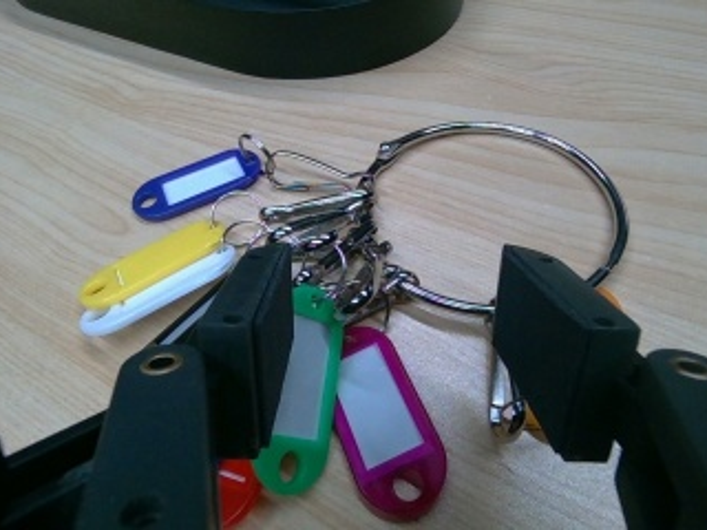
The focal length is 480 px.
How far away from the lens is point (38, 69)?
234mm

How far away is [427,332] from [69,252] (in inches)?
4.77

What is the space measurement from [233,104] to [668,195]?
0.557 ft

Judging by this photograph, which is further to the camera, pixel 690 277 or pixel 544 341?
pixel 690 277

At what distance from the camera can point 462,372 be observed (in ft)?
0.416

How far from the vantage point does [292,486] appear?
0.107m

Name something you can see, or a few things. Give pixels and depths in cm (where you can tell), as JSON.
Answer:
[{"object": "key ring", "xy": [507, 210]}, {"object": "coloured tags", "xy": [301, 383], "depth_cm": 11.5}]

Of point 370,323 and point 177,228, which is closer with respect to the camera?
point 370,323

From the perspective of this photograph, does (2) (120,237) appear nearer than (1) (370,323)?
No

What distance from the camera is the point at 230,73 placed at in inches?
8.65

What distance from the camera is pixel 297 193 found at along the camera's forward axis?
6.69 inches

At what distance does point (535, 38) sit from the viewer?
22.3 cm

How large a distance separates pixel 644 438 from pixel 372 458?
6.2cm

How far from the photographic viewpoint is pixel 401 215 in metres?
0.161

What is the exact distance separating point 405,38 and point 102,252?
5.99 inches

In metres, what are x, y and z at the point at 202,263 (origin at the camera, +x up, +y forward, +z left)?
(0.000, 0.143, 0.045)

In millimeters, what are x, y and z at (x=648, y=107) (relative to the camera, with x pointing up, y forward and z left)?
(62, 188, -117)

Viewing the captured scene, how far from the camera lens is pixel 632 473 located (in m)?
0.067
